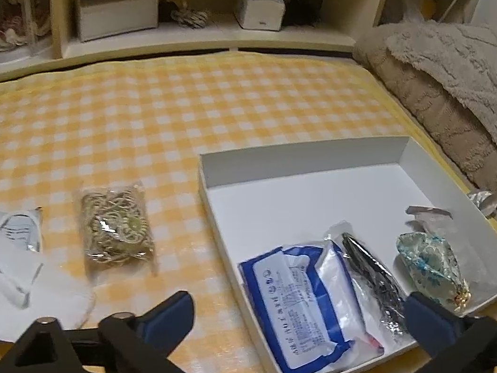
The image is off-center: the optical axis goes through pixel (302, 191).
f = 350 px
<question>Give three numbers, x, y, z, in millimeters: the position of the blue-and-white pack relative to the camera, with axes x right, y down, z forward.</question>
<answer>(1, 65, 284)</answer>
